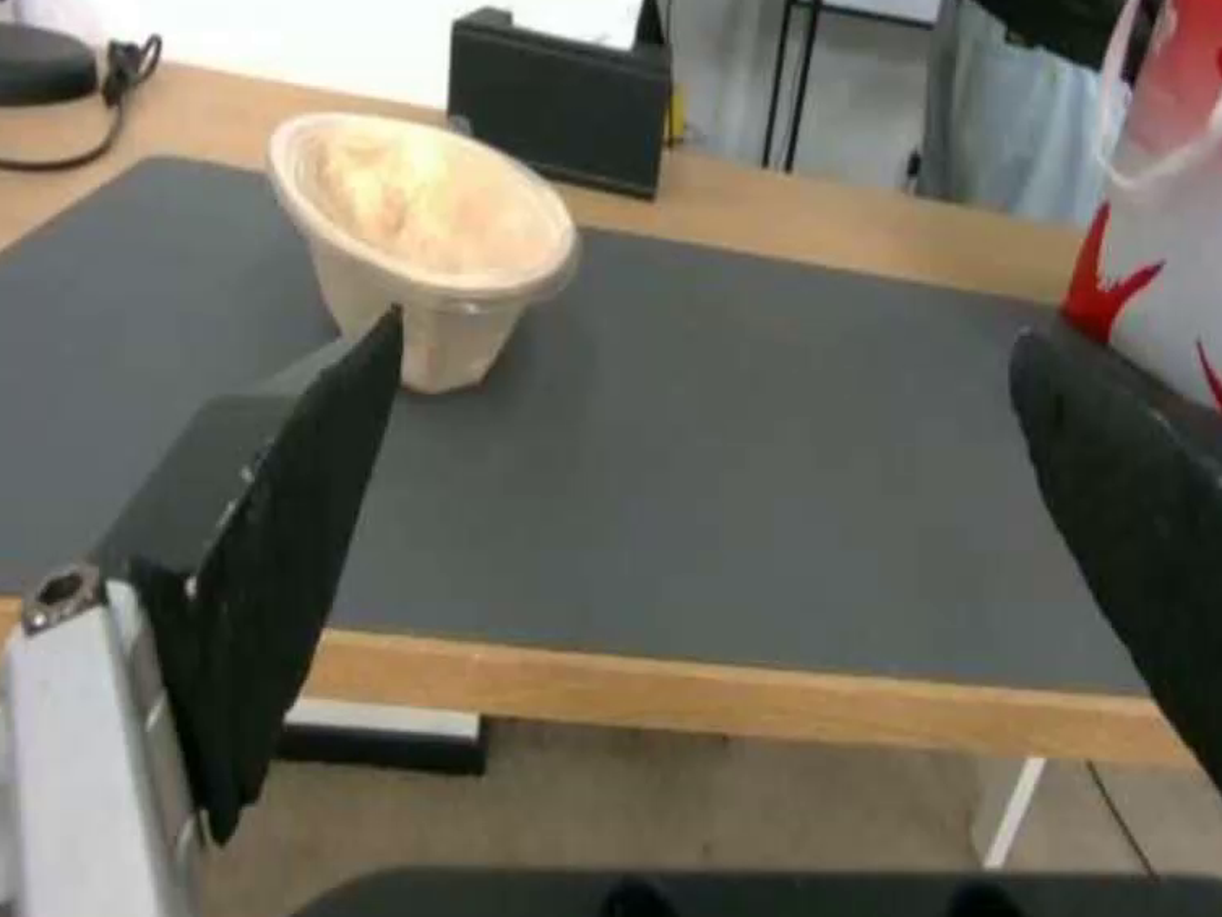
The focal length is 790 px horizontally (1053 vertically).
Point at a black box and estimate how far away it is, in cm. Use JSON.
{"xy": [576, 109], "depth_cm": 72.1}
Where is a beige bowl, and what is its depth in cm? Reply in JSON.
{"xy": [419, 219], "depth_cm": 49.1}
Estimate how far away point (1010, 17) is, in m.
1.341
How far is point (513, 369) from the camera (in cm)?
44.7
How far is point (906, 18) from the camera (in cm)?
301.3
